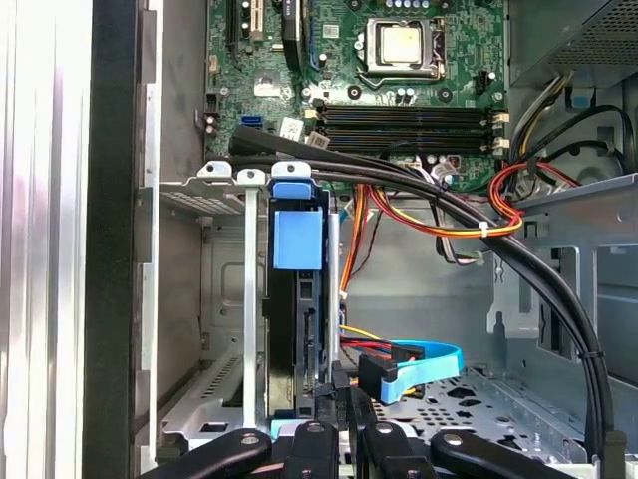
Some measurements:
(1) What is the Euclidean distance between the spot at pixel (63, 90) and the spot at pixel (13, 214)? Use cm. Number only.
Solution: 11.2
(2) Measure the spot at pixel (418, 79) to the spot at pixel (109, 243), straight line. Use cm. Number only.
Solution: 26.8
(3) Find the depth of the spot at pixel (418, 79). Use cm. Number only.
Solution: 32.0
